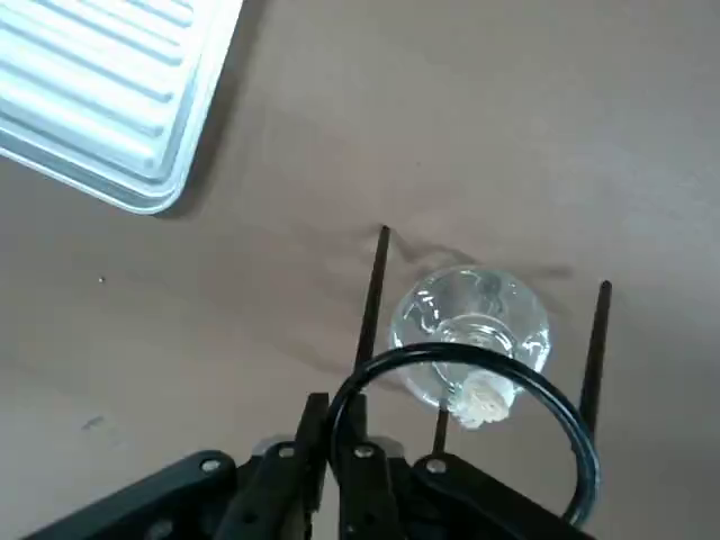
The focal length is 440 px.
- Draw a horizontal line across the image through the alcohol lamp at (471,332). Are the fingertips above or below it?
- below
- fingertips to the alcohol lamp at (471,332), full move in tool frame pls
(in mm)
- right: 60 mm, then up: 17 mm, then forward: 56 mm
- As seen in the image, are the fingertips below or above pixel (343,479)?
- above
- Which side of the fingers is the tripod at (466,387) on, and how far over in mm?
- right: 45 mm
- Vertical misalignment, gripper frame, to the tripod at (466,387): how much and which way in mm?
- up: 12 mm
